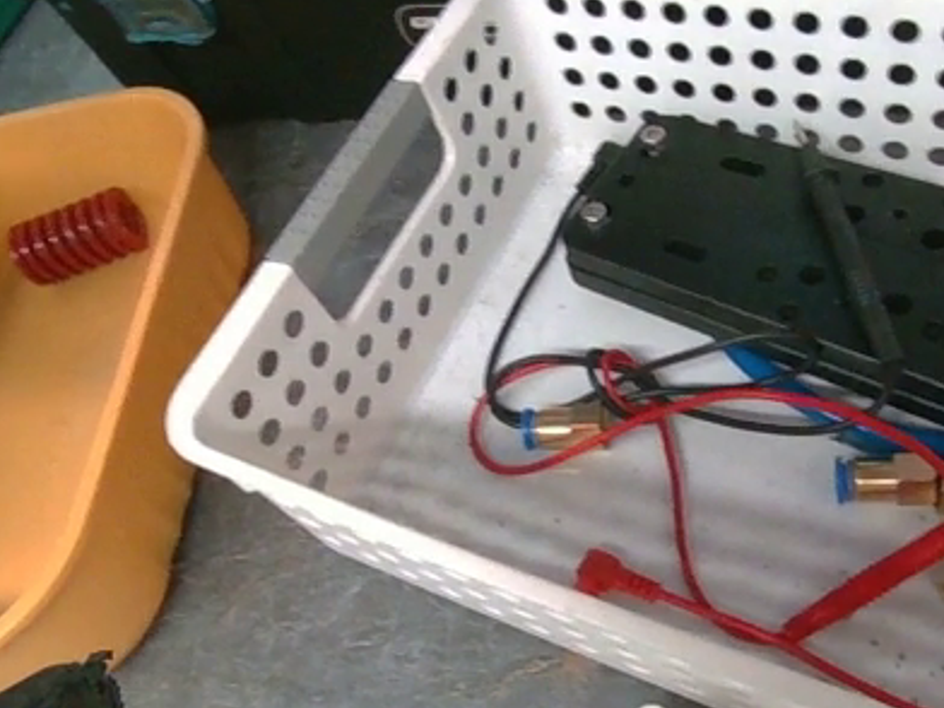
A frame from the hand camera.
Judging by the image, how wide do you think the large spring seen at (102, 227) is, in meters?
Best guess: 0.028 m.
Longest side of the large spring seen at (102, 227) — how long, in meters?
I'd guess 0.058 m.
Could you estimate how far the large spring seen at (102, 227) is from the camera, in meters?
Depth: 0.400 m.
